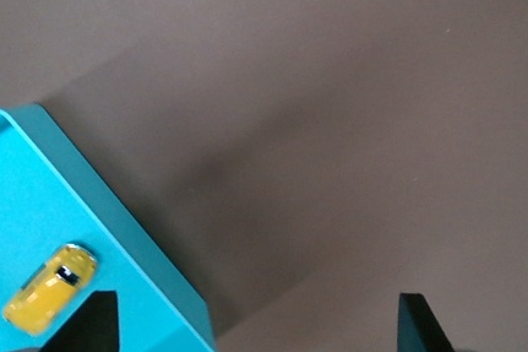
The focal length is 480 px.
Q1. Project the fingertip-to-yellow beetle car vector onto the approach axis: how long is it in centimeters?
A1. 30.6 cm.

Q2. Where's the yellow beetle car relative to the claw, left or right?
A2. Left.

